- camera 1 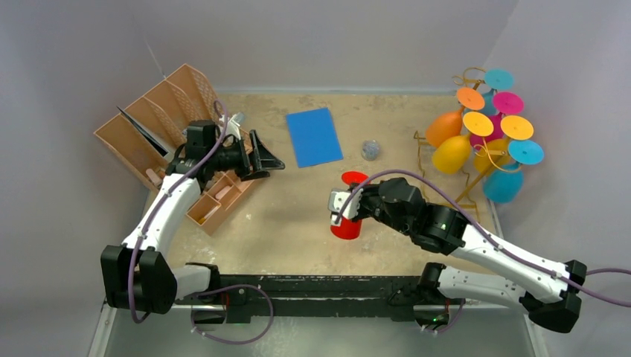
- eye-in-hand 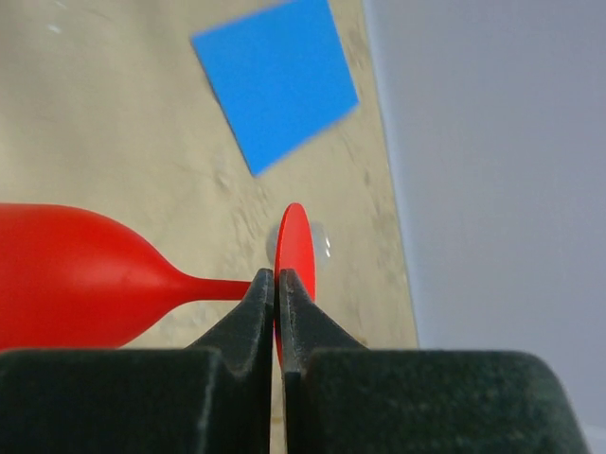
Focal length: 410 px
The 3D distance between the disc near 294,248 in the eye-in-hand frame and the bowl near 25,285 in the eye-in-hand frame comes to 4.2 inches.
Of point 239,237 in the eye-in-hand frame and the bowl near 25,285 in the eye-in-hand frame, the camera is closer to the bowl near 25,285 in the eye-in-hand frame.
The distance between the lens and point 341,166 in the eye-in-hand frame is 23.5 inches.
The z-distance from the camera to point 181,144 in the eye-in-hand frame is 15.8 inches.
